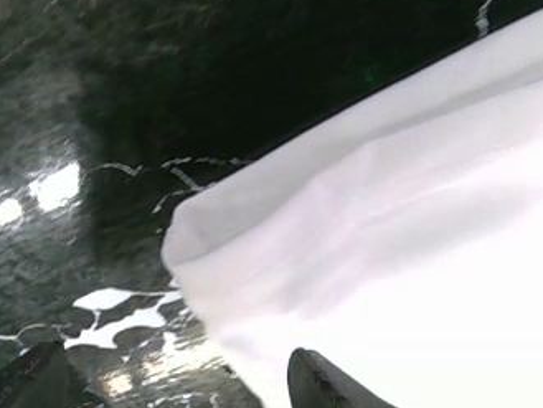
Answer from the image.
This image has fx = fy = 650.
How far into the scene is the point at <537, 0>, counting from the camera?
150 mm
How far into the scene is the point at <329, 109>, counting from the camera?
156 mm
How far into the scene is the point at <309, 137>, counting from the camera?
157 mm
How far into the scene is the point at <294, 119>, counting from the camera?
156 mm
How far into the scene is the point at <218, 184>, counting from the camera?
159 mm
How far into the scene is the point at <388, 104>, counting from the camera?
156 mm
